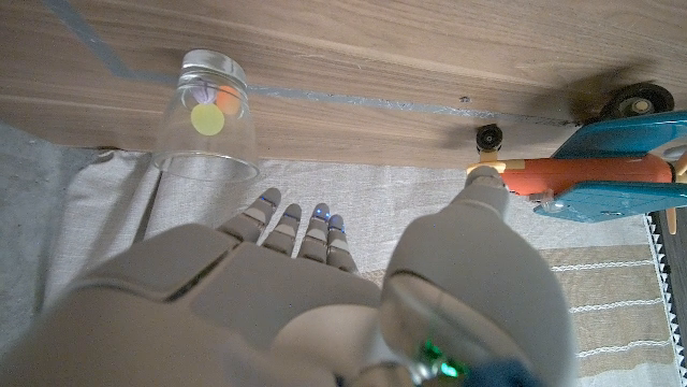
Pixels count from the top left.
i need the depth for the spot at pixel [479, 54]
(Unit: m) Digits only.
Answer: 0.252
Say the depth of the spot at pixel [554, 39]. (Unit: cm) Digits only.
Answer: 23.8
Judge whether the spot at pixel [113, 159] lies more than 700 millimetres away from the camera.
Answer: no
